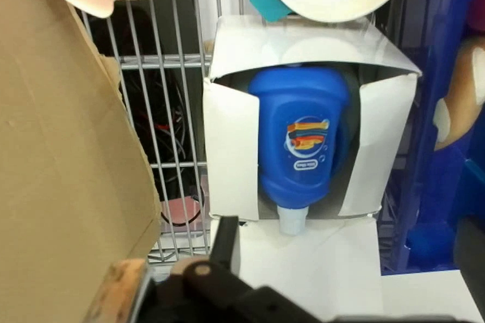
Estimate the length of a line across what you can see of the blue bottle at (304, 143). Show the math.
Physical size ≈ 10.1 cm
Edge pixels: (295, 65), (312, 203)
Apparent size = √((312 - 295)² + (203 - 65)²) = 139 px
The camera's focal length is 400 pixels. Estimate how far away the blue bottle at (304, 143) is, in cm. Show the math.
Depth = focal length × physical size / apparent size = 400 × 10.1 / 139 = 29.1 cm
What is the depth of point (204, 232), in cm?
53.5
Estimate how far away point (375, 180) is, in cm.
30.0
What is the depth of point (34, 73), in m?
0.290
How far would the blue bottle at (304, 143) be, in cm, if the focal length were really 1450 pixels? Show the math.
Depth = focal length × physical size / apparent size = 1450 × 10.1 / 139 = 105.4 cm
